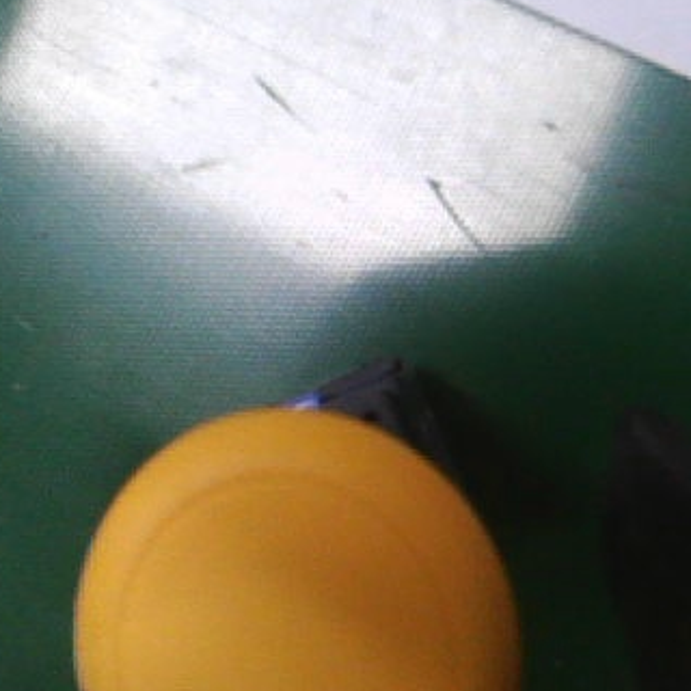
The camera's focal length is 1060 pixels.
The gap between the jaw tips and the yellow button at (x=294, y=597) is about 2.5 cm.
